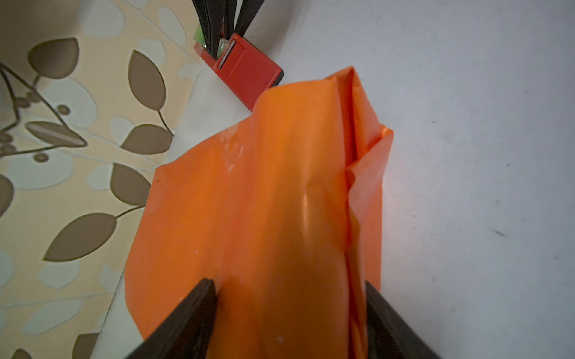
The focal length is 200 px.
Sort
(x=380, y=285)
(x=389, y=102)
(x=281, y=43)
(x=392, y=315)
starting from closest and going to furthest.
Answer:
(x=392, y=315)
(x=380, y=285)
(x=389, y=102)
(x=281, y=43)

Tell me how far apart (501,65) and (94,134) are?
0.59m

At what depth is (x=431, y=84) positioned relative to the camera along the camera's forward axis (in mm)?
136

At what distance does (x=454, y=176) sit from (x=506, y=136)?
1.15 inches

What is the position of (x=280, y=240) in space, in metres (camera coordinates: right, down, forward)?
(-0.002, 0.020, 0.071)

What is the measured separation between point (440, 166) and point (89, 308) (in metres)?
0.66

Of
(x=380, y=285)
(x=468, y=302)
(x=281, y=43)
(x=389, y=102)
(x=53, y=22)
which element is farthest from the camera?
(x=53, y=22)

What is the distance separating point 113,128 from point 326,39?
0.46 meters

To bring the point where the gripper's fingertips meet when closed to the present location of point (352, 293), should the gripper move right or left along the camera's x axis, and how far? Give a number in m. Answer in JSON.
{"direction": "right", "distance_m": 0.023}

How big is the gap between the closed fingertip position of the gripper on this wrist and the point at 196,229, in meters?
0.07

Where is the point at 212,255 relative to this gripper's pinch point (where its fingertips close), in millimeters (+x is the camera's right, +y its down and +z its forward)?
(-40, -12, 15)

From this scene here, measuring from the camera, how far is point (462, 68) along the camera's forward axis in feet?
0.42

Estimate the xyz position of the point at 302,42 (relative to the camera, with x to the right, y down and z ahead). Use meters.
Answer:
(0.021, -0.160, 0.249)

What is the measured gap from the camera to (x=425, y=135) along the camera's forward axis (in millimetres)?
130

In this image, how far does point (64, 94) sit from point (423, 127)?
1.868ft

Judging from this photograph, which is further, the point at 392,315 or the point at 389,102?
the point at 389,102

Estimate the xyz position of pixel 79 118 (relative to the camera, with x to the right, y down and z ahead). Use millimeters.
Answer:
(-403, -112, 387)

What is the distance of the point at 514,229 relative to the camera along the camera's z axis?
94mm

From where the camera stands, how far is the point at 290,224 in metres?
0.07

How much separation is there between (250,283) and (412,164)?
0.391 feet

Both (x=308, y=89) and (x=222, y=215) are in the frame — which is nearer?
(x=308, y=89)

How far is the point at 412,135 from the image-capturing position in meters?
0.14

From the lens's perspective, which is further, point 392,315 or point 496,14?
point 496,14

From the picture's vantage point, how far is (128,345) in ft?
1.03

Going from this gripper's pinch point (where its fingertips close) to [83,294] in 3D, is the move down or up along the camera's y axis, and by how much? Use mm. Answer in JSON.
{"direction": "down", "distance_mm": 177}

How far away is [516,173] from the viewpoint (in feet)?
0.32

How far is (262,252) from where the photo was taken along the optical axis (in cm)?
7.4
